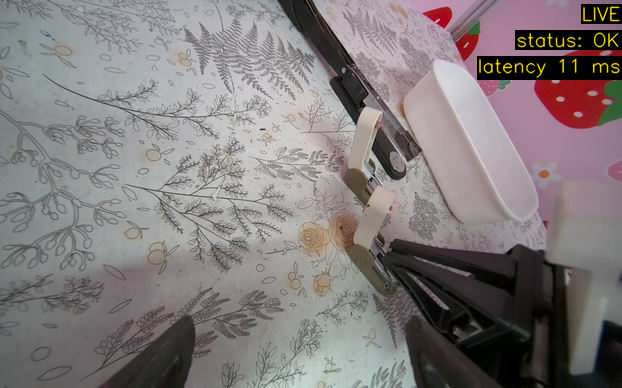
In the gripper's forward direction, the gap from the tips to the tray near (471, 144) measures 0.217 meters.
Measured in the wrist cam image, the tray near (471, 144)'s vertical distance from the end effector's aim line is 0.026 meters up.
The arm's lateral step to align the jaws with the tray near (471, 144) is 0.221 meters to the right.
